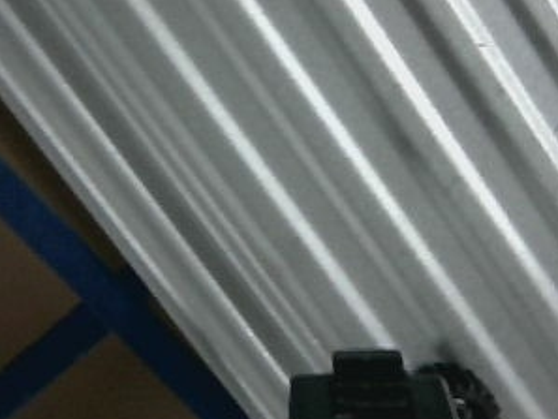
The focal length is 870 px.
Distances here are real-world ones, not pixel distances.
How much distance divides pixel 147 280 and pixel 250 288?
0.03m

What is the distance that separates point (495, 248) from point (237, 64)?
0.08 m

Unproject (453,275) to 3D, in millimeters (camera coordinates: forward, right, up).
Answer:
(215, 43, -16)

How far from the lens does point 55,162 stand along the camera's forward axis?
0.624 feet

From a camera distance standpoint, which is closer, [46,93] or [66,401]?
[46,93]

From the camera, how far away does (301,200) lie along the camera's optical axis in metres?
0.21

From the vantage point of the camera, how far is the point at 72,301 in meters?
0.21

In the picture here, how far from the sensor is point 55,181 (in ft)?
0.67

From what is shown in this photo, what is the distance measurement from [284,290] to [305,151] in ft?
0.11

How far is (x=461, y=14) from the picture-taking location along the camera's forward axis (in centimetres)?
20.0

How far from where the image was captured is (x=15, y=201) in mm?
204

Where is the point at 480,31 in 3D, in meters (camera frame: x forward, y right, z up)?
(0.201, 0.047, 0.042)

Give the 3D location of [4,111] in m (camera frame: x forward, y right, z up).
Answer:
(0.199, -0.062, 0.022)

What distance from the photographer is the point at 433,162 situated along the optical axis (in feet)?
0.68

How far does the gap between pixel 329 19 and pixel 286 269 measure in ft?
0.20

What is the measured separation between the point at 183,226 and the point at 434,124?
64 mm

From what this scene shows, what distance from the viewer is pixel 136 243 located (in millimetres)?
197

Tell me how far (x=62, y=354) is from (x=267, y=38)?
89 mm

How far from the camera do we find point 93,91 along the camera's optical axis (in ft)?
0.65
